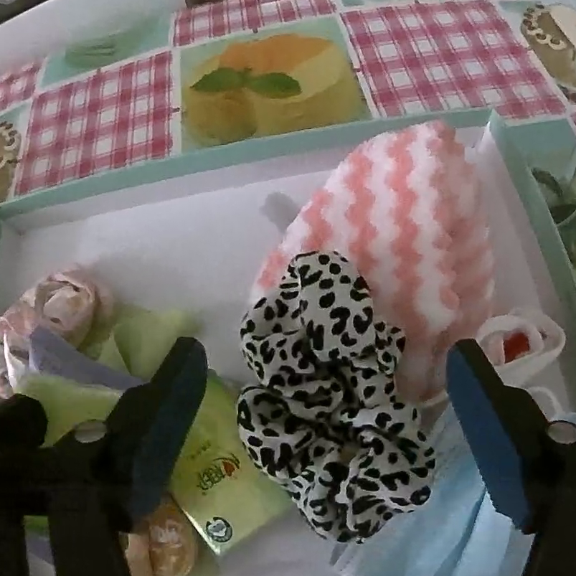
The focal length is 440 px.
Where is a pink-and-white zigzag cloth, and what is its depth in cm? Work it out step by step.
Pixel: (401, 217)
Endpoints: (316, 190), (494, 308)
Span in the image = sqrt((494 - 316)^2 + (308 - 190)^2) = 214 px
Actual span ≈ 8.2 cm
Depth = focal length * actual span / span in the image = 440 * 8.2 / 214 = 16.9 cm
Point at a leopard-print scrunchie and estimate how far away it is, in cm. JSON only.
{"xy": [329, 397], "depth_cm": 13.2}
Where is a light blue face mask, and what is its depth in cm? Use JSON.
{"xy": [430, 533], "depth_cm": 12.3}
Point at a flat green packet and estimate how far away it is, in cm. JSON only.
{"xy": [222, 483], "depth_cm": 14.1}
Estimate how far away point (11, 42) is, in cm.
31.7
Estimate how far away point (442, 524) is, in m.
0.123
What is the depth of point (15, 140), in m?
0.269
